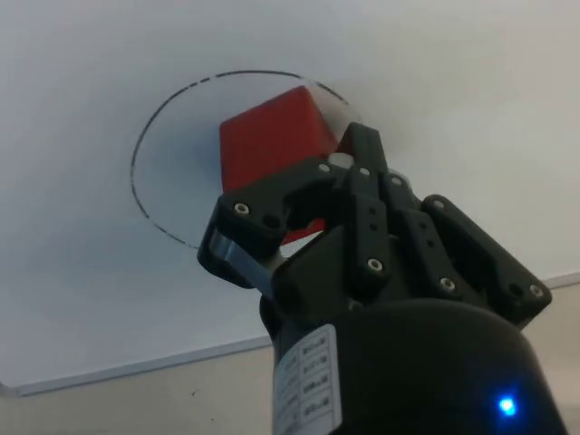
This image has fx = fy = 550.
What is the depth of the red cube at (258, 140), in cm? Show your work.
Physical size ≈ 5.2 cm
Endpoints: (221, 154), (322, 117)
Apparent size = √((322 - 221)² + (154 - 117)²) = 108 px
Depth = focal length × physical size / apparent size = 550 × 5.2 / 108 = 26.5 cm
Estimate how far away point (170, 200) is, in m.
0.321
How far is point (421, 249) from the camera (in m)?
0.149
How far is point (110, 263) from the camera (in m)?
0.361
